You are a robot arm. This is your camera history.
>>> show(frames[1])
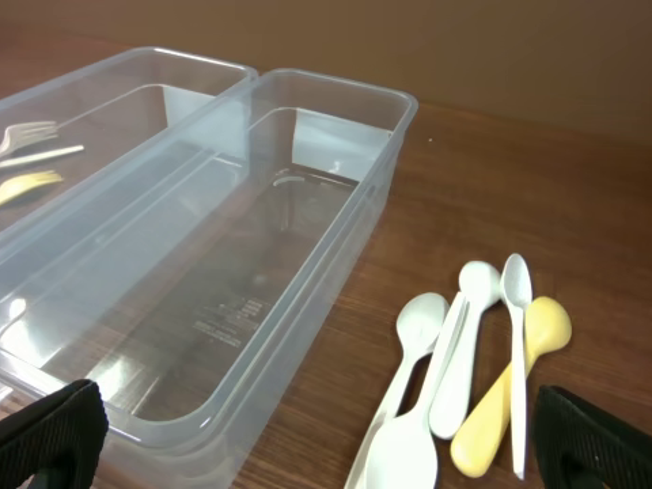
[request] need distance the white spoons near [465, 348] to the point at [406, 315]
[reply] roughly 4.3cm
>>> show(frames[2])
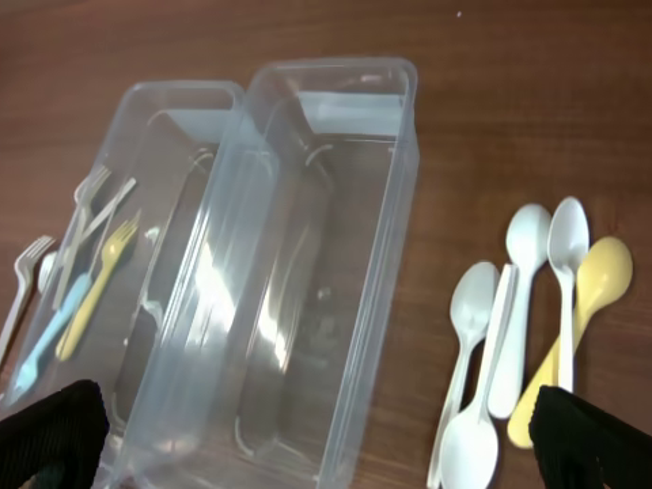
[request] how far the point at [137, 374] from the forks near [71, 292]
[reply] roughly 12.7cm
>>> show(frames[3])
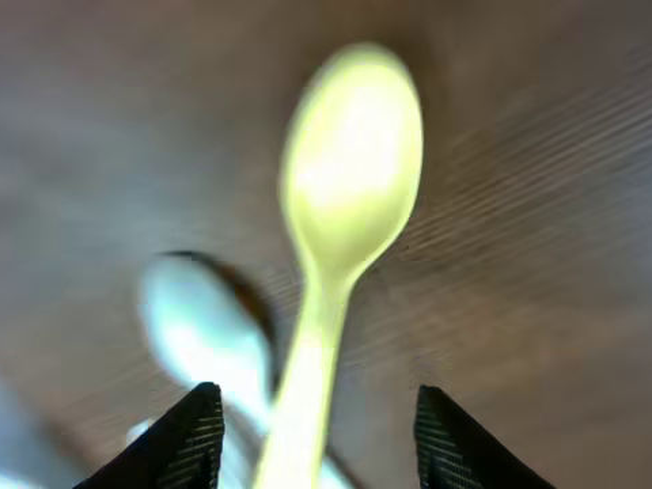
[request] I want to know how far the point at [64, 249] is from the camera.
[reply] roughly 14.7cm
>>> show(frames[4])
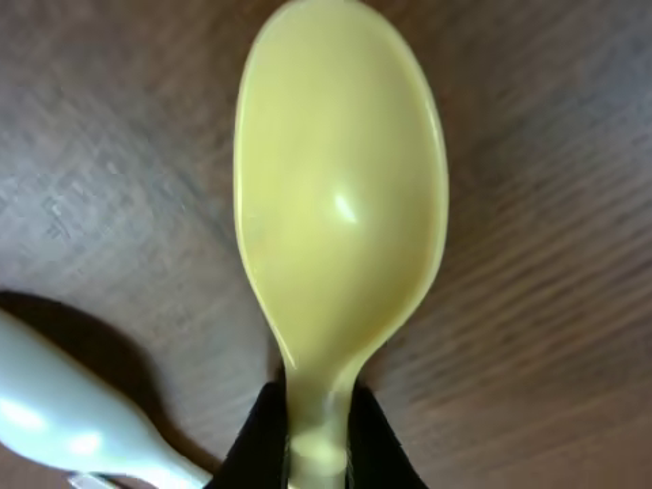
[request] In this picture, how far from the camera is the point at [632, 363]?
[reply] roughly 9.4cm
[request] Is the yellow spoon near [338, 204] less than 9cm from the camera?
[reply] yes
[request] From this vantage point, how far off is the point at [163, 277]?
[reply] roughly 8.4cm
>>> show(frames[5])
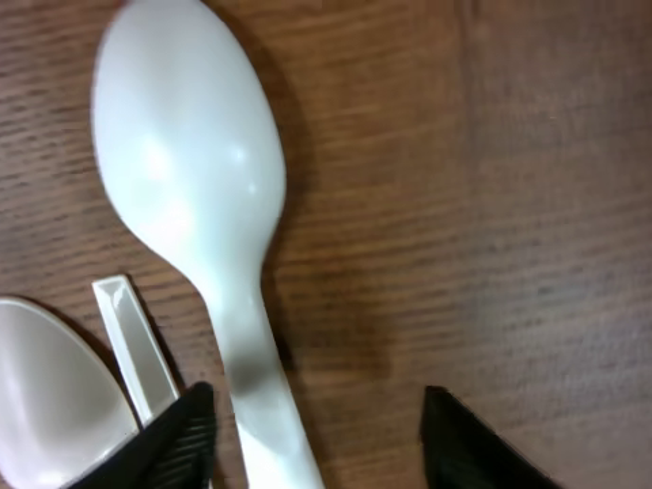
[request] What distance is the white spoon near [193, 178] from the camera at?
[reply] roughly 8.0cm
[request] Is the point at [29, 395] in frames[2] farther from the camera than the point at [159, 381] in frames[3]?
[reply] yes
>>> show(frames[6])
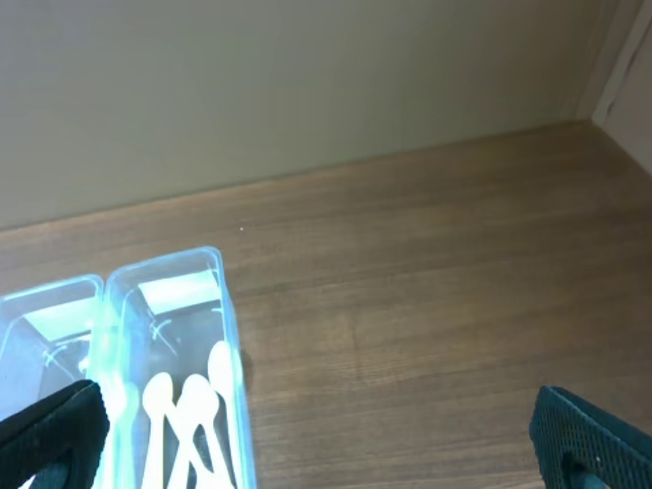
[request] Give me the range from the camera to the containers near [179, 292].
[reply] roughly 54.0cm
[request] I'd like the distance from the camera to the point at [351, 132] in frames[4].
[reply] roughly 6.7cm
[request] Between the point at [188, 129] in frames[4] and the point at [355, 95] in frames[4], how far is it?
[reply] roughly 2.7cm
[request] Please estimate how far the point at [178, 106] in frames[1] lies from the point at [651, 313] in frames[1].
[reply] roughly 43.6cm
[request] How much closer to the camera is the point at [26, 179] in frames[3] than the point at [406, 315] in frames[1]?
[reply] 16.3cm
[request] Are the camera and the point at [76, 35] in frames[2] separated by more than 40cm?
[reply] yes
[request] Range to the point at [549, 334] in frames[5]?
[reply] roughly 10.9cm
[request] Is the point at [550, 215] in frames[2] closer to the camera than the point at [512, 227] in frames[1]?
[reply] yes
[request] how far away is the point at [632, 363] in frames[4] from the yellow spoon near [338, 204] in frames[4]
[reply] roughly 7.4cm
